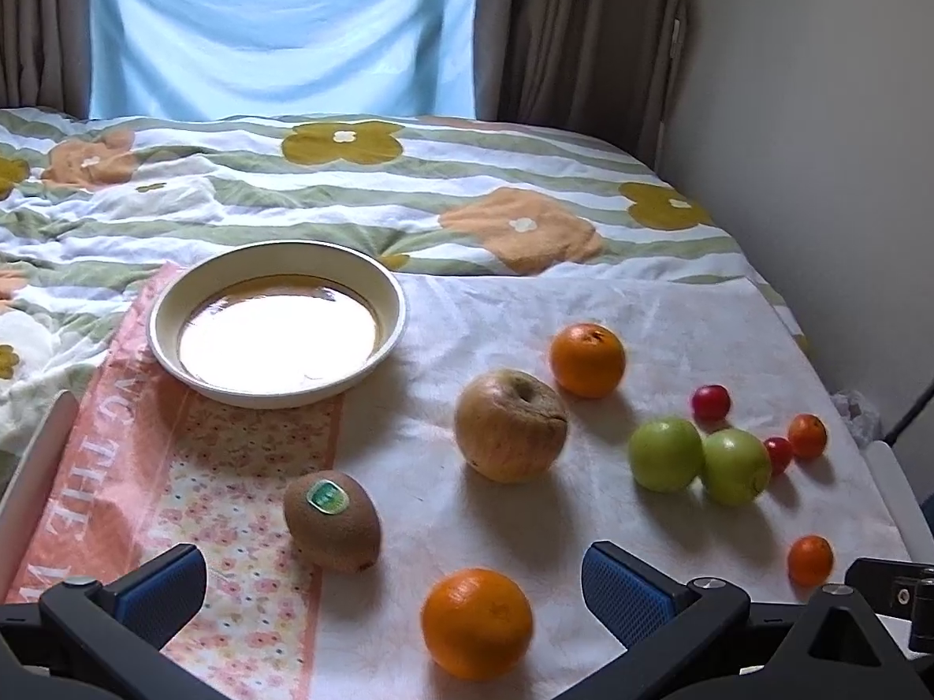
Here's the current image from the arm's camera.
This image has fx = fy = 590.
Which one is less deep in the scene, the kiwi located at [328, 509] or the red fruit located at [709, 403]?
the kiwi

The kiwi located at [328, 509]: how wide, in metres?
approx. 0.048 metres

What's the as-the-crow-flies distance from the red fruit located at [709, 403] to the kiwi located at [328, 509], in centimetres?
approx. 31.2 centimetres

